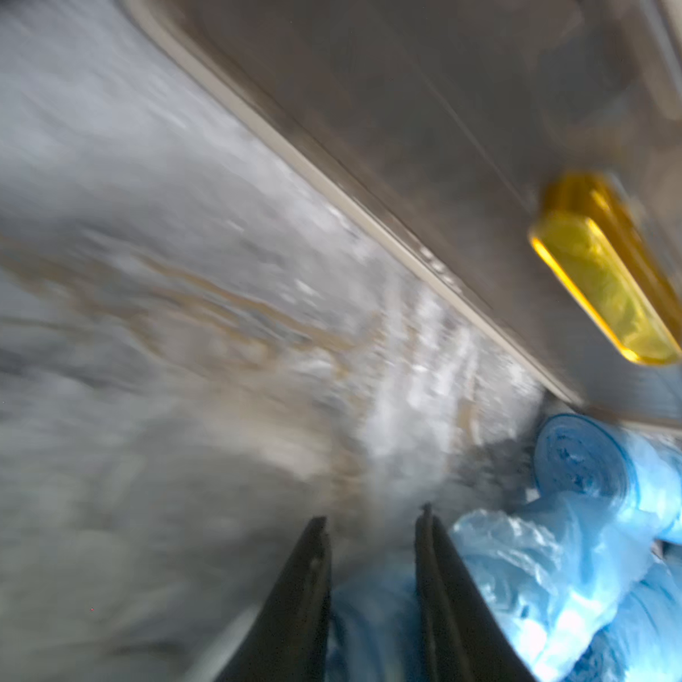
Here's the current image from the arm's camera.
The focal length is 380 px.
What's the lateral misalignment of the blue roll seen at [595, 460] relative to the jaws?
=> It's 7.9 centimetres right.
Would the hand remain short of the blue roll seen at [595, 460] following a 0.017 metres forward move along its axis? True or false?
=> true
